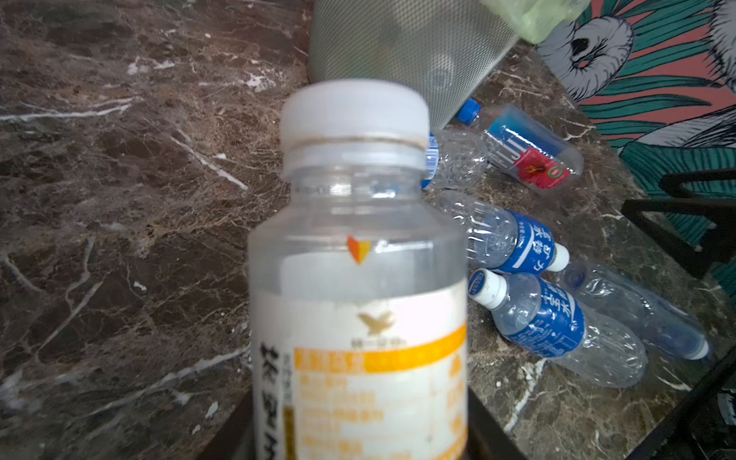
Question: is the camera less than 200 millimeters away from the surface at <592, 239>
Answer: Nope.

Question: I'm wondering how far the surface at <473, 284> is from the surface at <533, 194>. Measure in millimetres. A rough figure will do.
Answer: Roughly 236 millimeters.

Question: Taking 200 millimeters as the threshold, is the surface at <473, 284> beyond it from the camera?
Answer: Yep.

